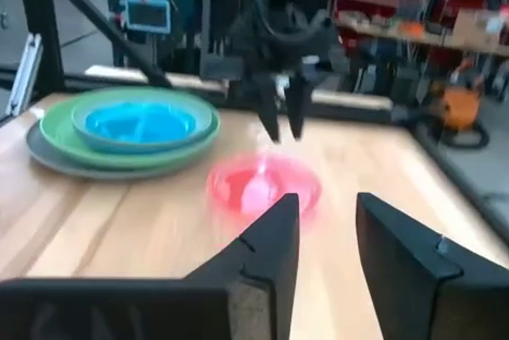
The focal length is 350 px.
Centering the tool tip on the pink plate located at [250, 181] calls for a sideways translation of 2.7 inches left.
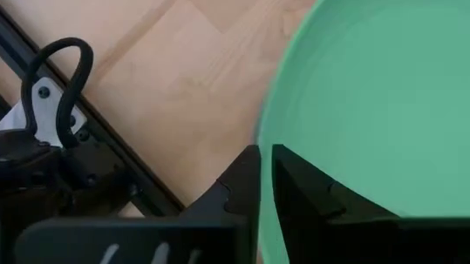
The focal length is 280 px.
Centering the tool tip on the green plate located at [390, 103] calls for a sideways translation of 3.9 inches right.
